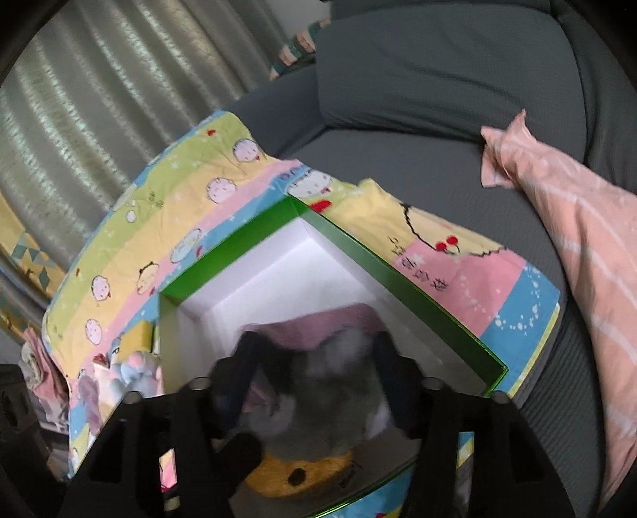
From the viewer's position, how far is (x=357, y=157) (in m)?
0.46

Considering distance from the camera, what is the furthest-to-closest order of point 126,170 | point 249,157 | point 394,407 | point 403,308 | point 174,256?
point 126,170 → point 249,157 → point 174,256 → point 403,308 → point 394,407

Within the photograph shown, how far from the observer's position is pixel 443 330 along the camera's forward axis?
13.7cm

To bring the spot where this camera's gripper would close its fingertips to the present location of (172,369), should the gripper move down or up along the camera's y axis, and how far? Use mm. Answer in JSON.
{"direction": "down", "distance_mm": 52}

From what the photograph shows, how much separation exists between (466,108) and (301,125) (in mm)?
480

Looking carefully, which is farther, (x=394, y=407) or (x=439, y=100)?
(x=439, y=100)

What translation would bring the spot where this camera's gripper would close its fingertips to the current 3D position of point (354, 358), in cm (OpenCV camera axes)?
(1.7, 0.4, -1.9)

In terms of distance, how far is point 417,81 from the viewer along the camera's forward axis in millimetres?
346

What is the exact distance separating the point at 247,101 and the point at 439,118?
530mm

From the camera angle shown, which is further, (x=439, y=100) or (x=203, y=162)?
(x=203, y=162)

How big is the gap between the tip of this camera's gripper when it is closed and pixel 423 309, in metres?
0.07

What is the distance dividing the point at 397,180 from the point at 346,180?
0.10 m

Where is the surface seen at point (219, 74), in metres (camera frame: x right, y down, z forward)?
(-0.439, -0.892, 0.771)

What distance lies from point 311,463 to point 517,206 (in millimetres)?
355

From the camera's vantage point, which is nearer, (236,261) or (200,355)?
(200,355)

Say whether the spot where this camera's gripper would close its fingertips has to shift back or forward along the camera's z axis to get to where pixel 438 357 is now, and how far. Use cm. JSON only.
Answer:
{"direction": "forward", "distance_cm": 4.2}

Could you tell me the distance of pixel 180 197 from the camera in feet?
1.78

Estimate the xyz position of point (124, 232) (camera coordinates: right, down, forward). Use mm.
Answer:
(-519, -109, 510)

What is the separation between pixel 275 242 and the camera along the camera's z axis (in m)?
0.30

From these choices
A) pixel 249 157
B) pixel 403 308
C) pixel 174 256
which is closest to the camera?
pixel 403 308

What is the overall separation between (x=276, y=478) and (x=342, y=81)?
73.3cm

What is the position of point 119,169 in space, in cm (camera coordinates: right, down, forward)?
(-81.4, -42.4, 70.3)

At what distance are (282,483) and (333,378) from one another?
0.10 m

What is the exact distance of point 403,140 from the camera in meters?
0.44

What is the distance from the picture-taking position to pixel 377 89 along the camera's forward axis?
1.386 feet

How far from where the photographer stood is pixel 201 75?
0.73 m

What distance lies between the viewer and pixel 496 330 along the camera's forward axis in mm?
165
